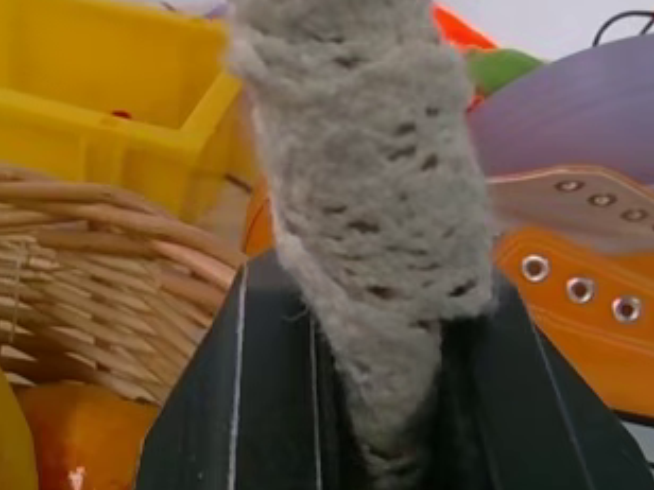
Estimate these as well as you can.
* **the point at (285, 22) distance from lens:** 0.061 meters
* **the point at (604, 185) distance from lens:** 0.353 meters
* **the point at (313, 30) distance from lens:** 0.062 meters
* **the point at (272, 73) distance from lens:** 0.062 meters
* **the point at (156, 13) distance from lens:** 0.390 meters
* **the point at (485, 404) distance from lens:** 0.061 meters
